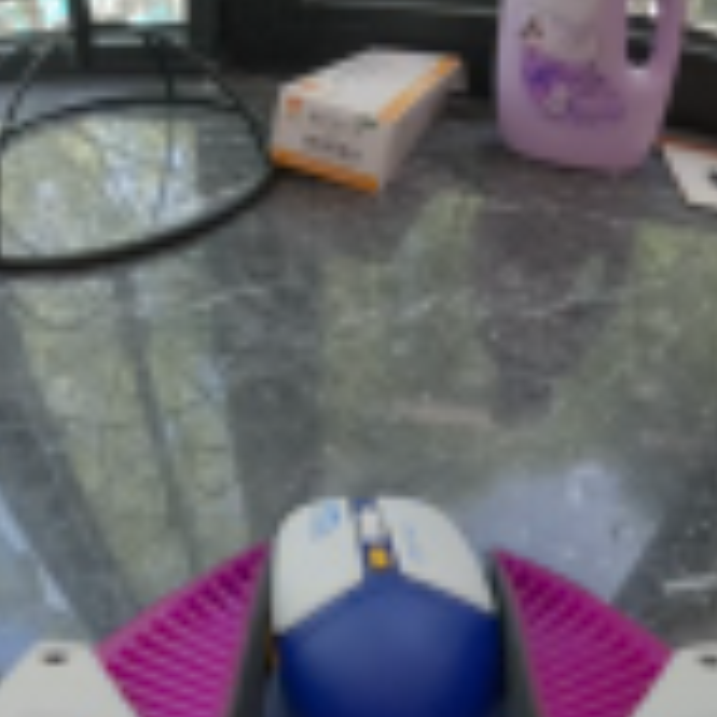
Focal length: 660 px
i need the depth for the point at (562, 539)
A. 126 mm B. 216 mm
B

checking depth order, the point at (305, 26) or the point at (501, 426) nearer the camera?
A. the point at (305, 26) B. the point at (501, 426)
B

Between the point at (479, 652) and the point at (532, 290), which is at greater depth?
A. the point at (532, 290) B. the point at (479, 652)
A

